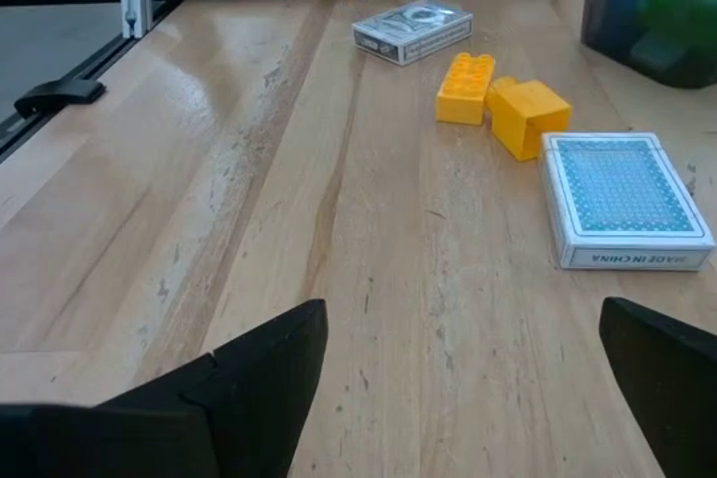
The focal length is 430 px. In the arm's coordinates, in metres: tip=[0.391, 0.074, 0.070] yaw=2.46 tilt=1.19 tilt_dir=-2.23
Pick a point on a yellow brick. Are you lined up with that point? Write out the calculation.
Yellow brick: pixel (462, 92)
Spot straight below the gripper: (463, 434)
Gap right in the image ≈ 0.015 m
Gap up in the image ≈ 0.213 m
Image right, in the arm's axes = (cos(yaw), sin(yaw)) = (cos(2.46), sin(2.46)) = (-0.777, 0.630)
Image up, in the arm's axes = (-sin(yaw), cos(yaw)) = (-0.630, -0.777)
Move = gap right * image right + gap up * image up = 0.015 * (-0.777, 0.630) + 0.213 * (-0.630, -0.777) = (-0.146, -0.156) m
Goal = tip + move = (0.391, 0.074) + (-0.146, -0.156) = (0.245, -0.082) m
Length of the move = sqrt((-0.146)^2 + (-0.156)^2) = 0.214 m
Lined up (within 0.02 m)? 0.214 >= 0.02, so no
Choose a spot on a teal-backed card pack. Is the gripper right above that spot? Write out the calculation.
Teal-backed card pack: pixel (624, 213)
Spot straight below the gripper: (463, 434)
Gap right in the image ≈ 0.084 m
Gap up in the image ≈ 0.094 m
Image right, in the arm's axes = (cos(yaw), sin(yaw)) = (cos(2.46), sin(2.46)) = (-0.777, 0.630)
Image up, in the arm's axes = (-sin(yaw), cos(yaw)) = (-0.630, -0.777)
Move = gap right * image right + gap up * image up = 0.084 * (-0.777, 0.630) + 0.094 * (-0.630, -0.777) = (-0.124, -0.020) m
Goal = tip + move = (0.391, 0.074) + (-0.124, -0.020) = (0.267, 0.054) m
Length of the move = sqrt((-0.124)^2 + (-0.020)^2) = 0.126 m
Lined up (within 0.02 m)? 0.126 >= 0.02, so no
